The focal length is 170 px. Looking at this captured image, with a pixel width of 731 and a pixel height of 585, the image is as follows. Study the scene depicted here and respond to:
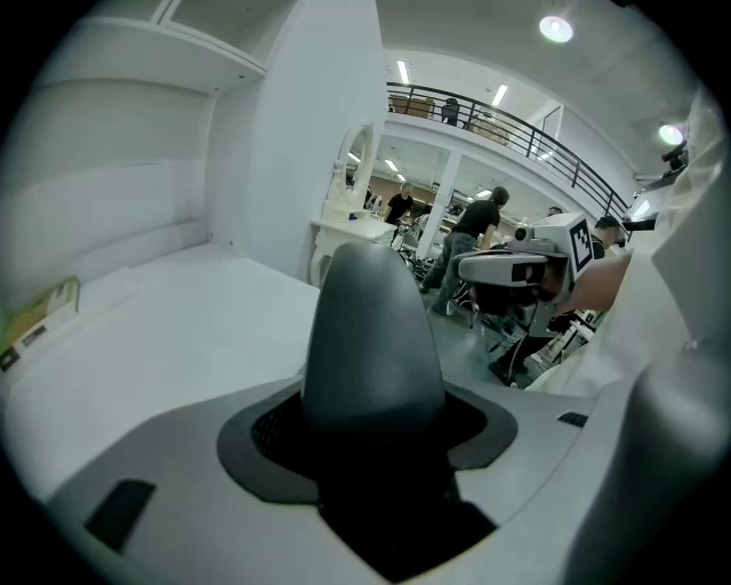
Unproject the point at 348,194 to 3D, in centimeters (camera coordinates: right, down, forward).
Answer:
(-15.1, -83.7, 134.6)

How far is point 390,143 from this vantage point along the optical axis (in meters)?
3.06

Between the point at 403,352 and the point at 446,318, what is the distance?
2045mm

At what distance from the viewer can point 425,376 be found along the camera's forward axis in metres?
0.07

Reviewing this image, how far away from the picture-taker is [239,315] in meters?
0.27

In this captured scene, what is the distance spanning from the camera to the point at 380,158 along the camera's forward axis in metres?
3.67

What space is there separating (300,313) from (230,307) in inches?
5.43

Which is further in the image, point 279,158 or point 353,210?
point 353,210

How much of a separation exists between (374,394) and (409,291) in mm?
56

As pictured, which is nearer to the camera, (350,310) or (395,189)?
(350,310)

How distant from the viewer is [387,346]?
2.85 inches

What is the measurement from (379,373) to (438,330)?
1.78 metres

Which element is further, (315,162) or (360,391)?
(315,162)

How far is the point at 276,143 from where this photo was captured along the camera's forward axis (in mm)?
549

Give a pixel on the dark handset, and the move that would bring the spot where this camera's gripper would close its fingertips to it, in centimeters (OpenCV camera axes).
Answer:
(371, 343), offset (-0.6, -3.2, -3.8)

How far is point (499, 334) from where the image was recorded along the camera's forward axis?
1857mm

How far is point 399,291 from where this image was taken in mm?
93

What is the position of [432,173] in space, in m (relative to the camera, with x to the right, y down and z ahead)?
(1.623, -2.979, 3.619)
